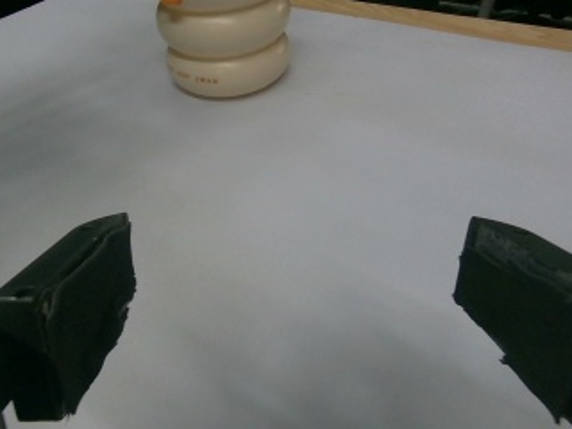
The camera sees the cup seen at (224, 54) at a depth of 27.4 cm.
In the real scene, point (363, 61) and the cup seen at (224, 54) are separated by 12.9 cm, point to point.
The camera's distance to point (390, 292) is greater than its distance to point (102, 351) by 11.0 cm.
